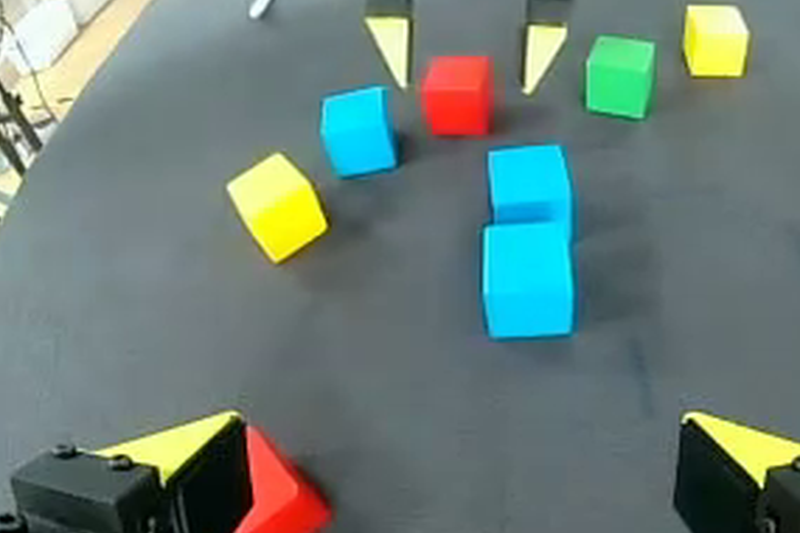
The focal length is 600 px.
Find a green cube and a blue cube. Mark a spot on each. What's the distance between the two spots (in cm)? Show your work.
Green cube: at (618, 74), depth ≈ 28.2 cm
Blue cube: at (357, 122), depth ≈ 27.0 cm
Offset in the image plane ≈ 12.8 cm
Depth offset = 28.2 - 27.0 = 1.2 cm
Straight-line distance = √(offset in the image plane² + depth offset²) = √(12.8² + 1.2²) = 12.9 cm
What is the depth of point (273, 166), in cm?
25.3
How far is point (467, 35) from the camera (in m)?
0.370
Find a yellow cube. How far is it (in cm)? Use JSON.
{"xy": [276, 200], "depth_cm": 23.9}
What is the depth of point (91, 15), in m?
2.579
